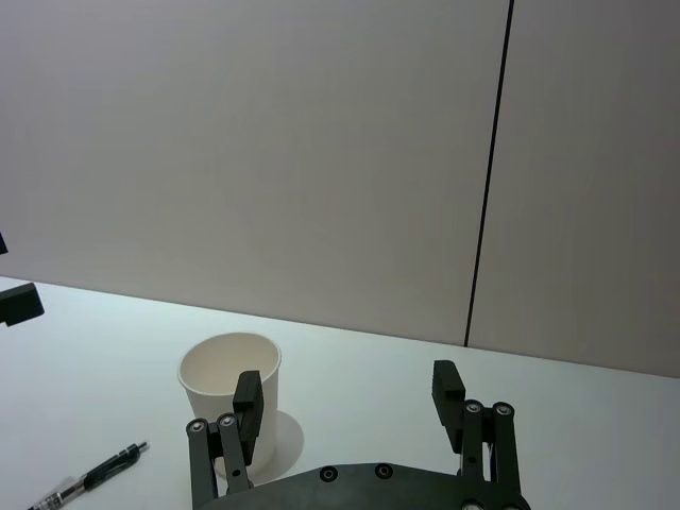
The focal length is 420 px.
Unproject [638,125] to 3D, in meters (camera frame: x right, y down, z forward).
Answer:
(0.293, -0.127, 0.405)

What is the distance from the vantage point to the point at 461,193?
1.582ft

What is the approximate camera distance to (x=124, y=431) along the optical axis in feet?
1.460

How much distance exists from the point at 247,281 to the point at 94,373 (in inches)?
9.05

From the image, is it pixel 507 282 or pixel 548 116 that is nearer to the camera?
pixel 548 116

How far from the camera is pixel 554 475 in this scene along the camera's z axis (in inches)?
15.44

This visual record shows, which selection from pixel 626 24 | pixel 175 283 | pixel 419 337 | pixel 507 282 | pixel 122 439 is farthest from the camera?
pixel 175 283

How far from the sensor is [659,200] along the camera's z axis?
0.426 m

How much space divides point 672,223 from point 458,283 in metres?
0.229

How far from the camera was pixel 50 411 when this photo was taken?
47.2 cm

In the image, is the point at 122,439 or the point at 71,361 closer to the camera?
the point at 122,439

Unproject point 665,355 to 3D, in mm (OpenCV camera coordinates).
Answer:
(390, 119, 494)

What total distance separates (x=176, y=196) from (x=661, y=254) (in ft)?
1.985

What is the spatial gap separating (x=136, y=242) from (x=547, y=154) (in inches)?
23.12

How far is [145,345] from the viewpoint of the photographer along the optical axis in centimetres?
58.3

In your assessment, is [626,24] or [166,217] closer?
[626,24]

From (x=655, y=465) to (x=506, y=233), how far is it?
26.7 centimetres

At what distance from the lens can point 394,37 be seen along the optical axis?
0.434m

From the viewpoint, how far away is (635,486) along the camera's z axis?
383 mm

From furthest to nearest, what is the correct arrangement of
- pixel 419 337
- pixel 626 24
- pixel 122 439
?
pixel 419 337
pixel 122 439
pixel 626 24

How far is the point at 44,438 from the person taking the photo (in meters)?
0.440

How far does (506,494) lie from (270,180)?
0.490 meters

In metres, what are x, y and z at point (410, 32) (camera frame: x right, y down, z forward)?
(0.075, -0.229, 0.427)
